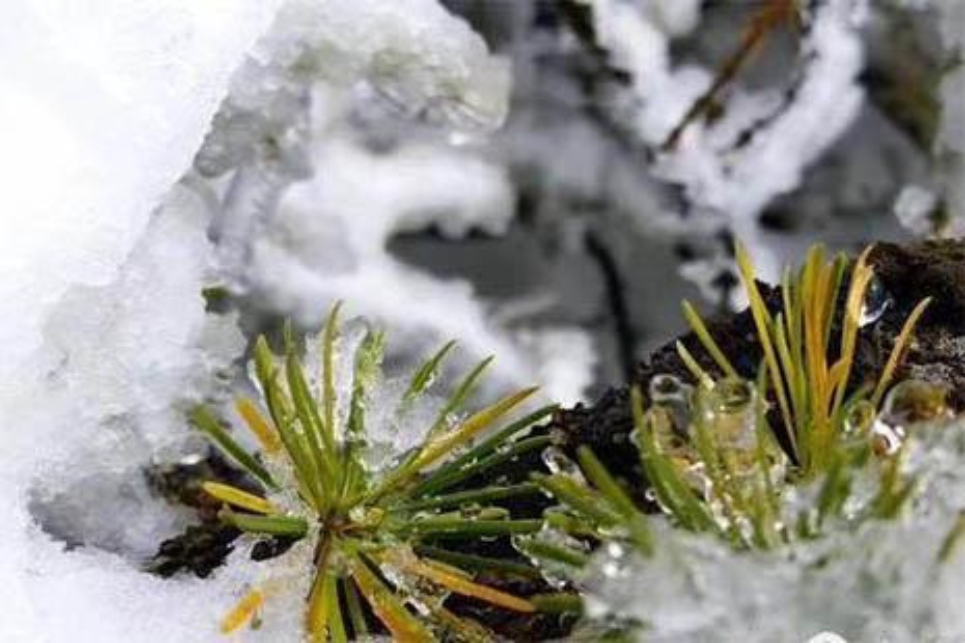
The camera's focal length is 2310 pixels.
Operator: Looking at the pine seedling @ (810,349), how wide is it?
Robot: 2.6 cm.
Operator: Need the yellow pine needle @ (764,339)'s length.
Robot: 2.4 cm.
